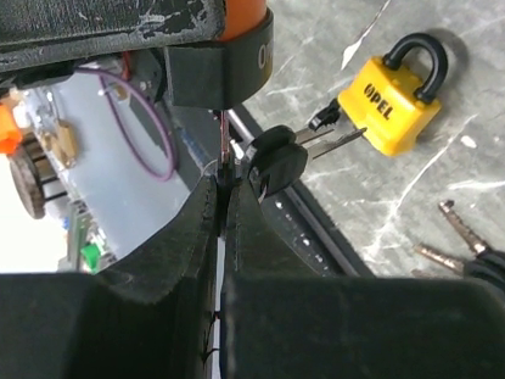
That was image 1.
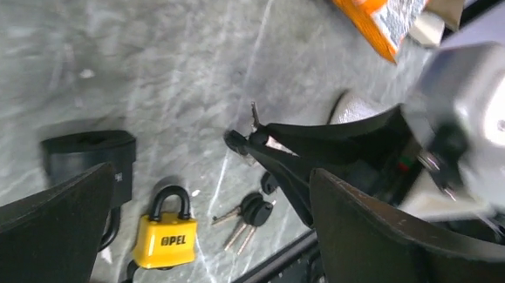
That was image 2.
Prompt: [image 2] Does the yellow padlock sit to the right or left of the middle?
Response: left

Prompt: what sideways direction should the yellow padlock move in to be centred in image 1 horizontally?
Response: left

